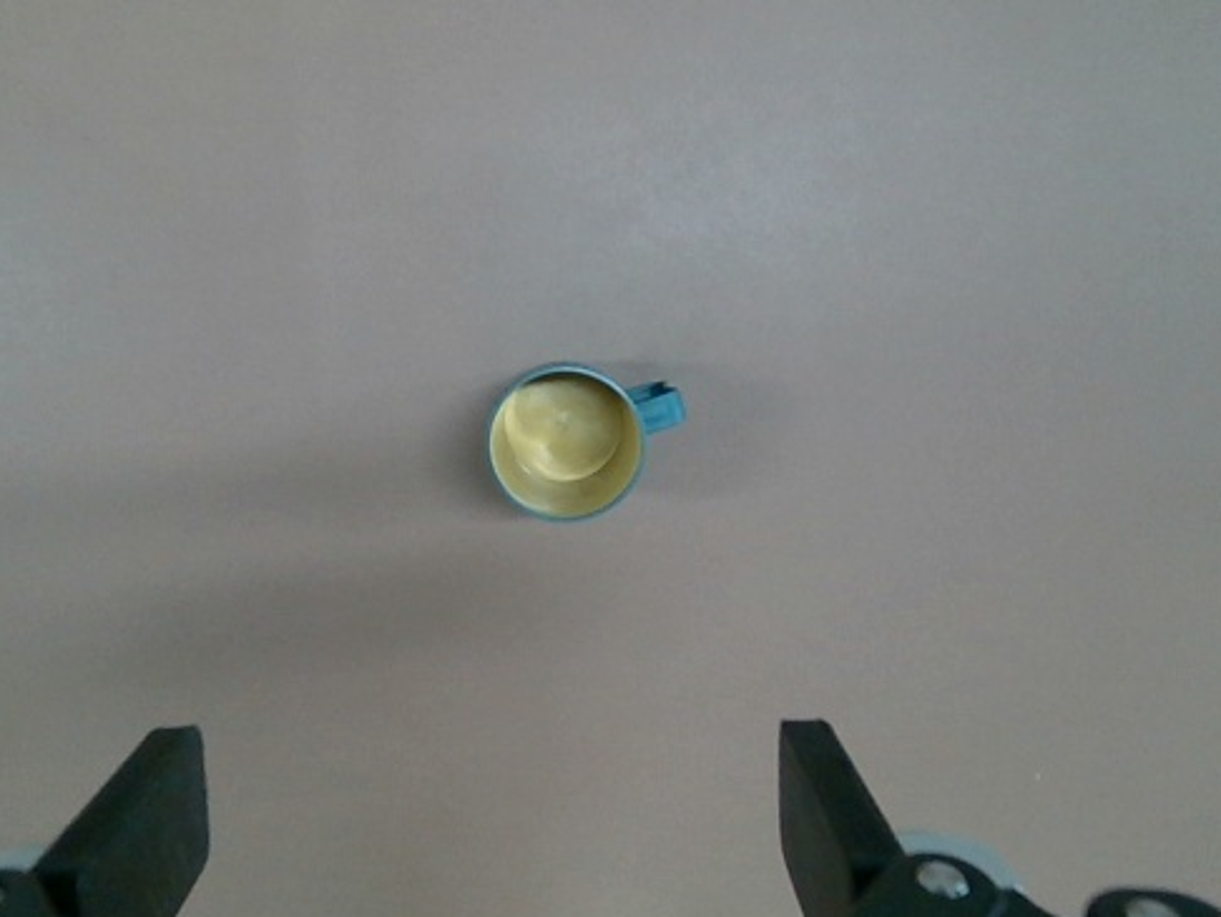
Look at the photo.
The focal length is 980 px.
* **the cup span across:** 9.1 cm
